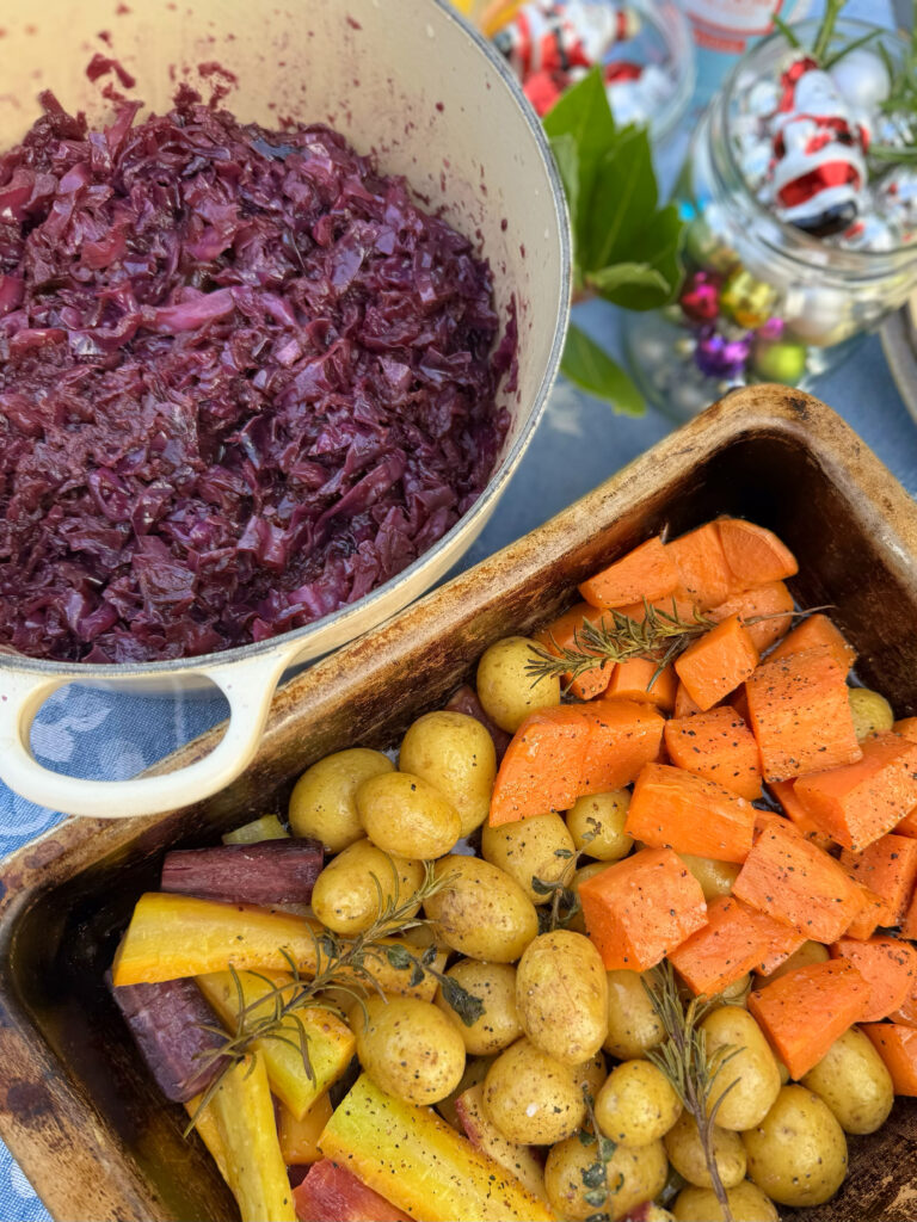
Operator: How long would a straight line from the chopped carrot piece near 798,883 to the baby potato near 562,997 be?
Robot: Approx. 9.4 centimeters.
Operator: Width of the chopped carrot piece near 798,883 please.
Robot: Approx. 2.8 centimeters.
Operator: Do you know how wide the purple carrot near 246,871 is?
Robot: Approx. 2.0 centimeters.
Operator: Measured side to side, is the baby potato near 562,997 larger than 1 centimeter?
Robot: Yes.
